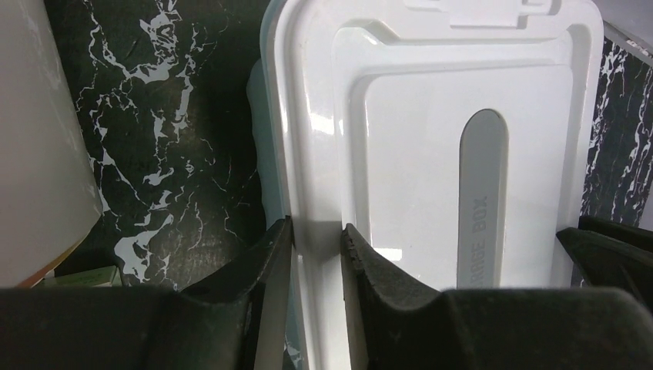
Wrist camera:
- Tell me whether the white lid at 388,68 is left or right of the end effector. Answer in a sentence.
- The white lid at 388,68 is positioned to the gripper's right.
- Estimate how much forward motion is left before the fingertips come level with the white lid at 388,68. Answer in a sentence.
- Along where the gripper points, the separation between its tips and the white lid at 388,68 is 0.052 meters.
